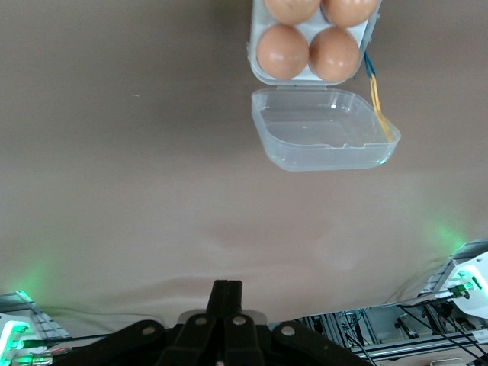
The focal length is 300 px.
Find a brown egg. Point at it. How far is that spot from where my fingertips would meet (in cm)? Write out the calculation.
Where the fingertips would meet: at (227, 298), depth ~ 16.4 cm
Brown egg: at (282, 52), depth ~ 23.7 cm
Ahead = object depth - fingertip depth = 23.7 - 16.4 = 7.3 cm
Right of the fingertips ~ 3.9 cm
Down from the fingertips ~ -17.0 cm
Distance = sqrt(ahead**2 + right**2 + down**2) = sqrt(7.3**2 + 3.9**2 + (-17.0)**2) = 18.9 cm
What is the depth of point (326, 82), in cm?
27.6
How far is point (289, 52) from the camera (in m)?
0.24
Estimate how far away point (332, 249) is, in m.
0.57
